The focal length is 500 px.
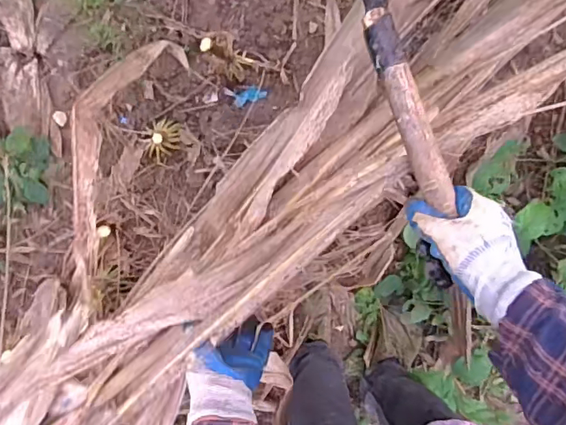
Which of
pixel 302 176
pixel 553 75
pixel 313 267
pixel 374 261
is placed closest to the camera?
pixel 553 75

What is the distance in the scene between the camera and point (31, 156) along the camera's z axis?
3.154ft

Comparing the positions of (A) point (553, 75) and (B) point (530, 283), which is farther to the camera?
(A) point (553, 75)

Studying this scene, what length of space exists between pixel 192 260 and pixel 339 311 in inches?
17.87

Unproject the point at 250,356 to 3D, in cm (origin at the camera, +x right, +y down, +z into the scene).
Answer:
(-3.8, 17.0, 58.3)

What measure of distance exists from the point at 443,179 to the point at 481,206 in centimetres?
4.3

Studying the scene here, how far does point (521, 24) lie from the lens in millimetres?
575

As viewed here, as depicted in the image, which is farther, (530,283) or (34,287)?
(34,287)

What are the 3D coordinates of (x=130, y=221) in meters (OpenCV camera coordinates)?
(-0.307, 0.018, 1.000)

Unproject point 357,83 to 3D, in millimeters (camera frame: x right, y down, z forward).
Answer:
(89, -156, 599)

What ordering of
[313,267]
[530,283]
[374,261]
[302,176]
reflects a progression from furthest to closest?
[374,261] → [313,267] → [302,176] → [530,283]

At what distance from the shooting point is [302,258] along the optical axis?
510mm

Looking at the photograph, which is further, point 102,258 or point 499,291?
point 102,258

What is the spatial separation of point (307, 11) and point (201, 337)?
2.216 ft

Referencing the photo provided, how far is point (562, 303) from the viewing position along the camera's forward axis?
38.7 cm

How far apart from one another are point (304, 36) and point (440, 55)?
38.7 cm

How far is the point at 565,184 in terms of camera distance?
35.31 inches

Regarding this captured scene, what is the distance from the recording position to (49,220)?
100.7 cm

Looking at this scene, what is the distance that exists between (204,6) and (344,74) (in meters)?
0.494

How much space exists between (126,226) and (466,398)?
79.5 centimetres

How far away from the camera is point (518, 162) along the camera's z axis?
1.046 meters

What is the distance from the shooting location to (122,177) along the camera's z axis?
98.1cm

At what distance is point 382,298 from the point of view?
1.072 m
